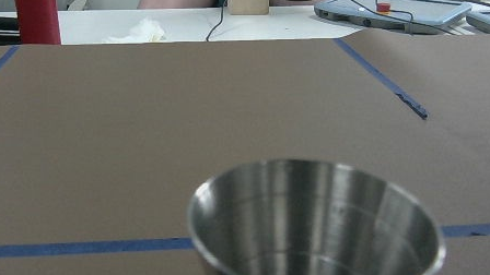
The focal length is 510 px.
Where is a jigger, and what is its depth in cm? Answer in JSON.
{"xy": [318, 250], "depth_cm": 11.9}
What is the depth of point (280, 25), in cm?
114.6
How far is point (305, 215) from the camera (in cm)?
11.8
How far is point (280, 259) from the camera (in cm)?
12.1
